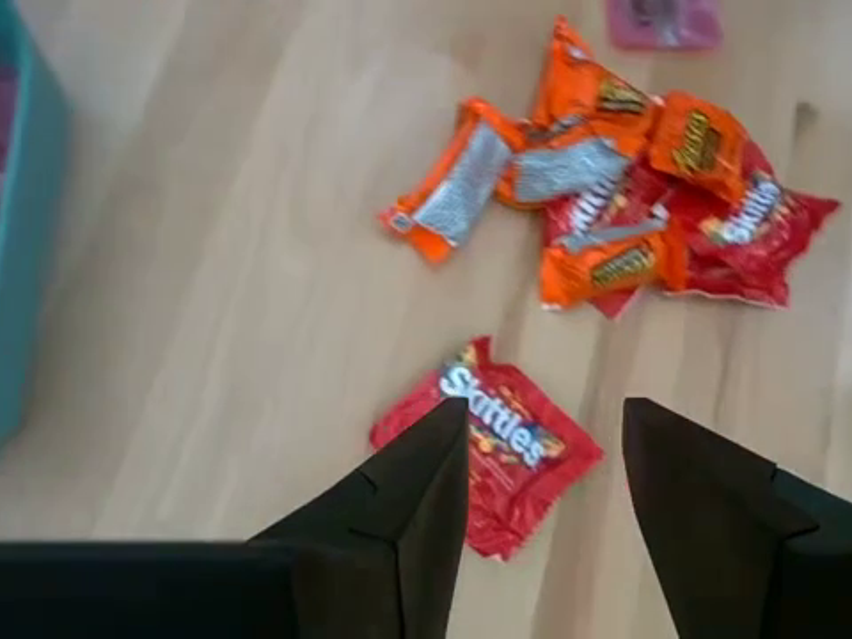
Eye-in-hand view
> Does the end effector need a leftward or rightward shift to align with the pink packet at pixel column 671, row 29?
right
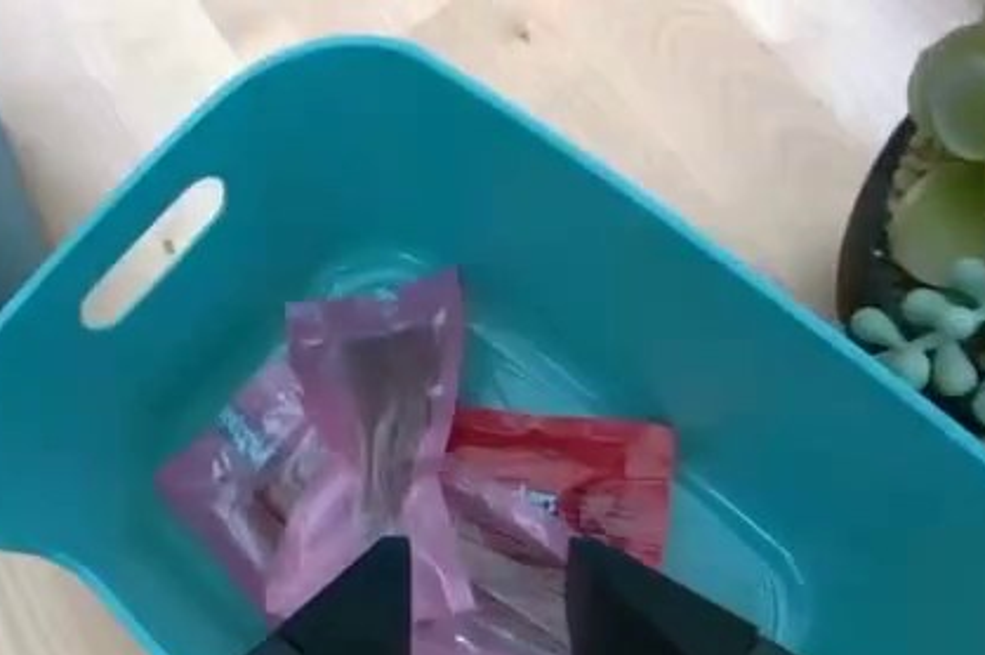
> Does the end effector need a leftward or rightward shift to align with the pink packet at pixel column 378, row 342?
left
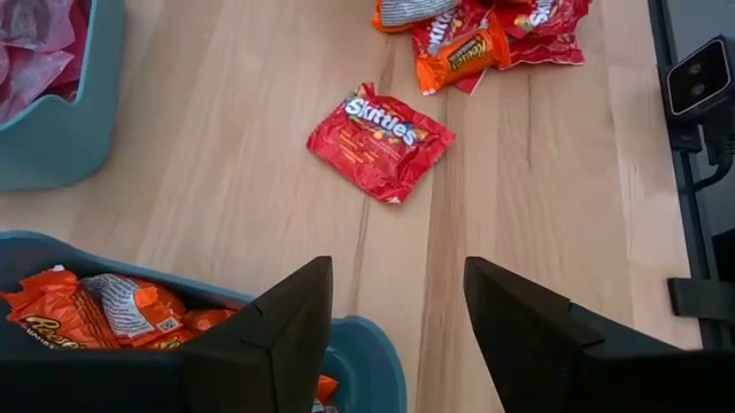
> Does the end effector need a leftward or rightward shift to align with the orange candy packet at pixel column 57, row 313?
left
